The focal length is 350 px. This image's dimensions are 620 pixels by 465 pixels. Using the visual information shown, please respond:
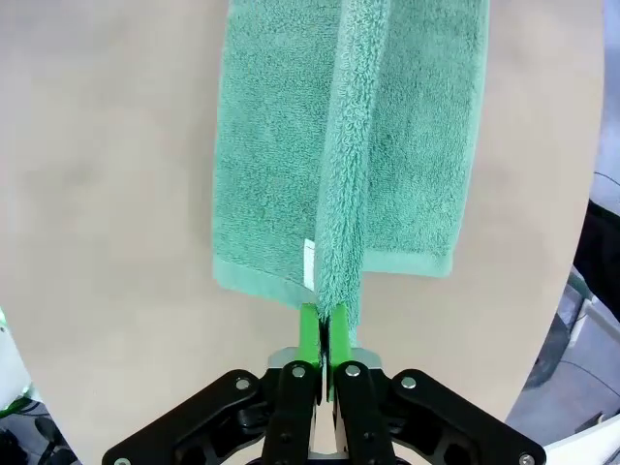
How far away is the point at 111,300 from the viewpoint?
0.269 metres

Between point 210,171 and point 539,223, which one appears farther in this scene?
point 539,223

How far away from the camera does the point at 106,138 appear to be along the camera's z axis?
0.725ft

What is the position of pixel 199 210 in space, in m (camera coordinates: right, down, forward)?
(-0.081, -0.021, 0.245)

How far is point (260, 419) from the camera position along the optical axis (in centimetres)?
9.9

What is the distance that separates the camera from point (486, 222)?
0.855 ft

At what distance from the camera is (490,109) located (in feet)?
0.748

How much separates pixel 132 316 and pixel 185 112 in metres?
0.178

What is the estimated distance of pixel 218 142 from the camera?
0.228m

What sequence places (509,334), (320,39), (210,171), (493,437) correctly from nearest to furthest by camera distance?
(493,437)
(320,39)
(210,171)
(509,334)

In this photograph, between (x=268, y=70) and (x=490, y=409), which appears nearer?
(x=268, y=70)

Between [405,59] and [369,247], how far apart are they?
13.6 centimetres

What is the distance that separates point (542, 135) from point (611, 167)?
1.506 meters

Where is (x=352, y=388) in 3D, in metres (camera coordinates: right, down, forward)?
(0.012, 0.044, 0.097)

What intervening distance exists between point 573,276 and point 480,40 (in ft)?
5.371

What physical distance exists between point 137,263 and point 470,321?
0.961 ft

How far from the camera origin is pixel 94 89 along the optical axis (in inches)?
8.15

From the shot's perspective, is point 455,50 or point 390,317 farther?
point 390,317

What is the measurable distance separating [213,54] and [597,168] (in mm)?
1630

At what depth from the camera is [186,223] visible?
0.815ft

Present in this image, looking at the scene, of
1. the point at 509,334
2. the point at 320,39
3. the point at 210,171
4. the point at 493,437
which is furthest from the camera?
the point at 509,334

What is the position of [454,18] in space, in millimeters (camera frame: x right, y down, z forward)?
(99, -153, 196)

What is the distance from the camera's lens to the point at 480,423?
80 millimetres
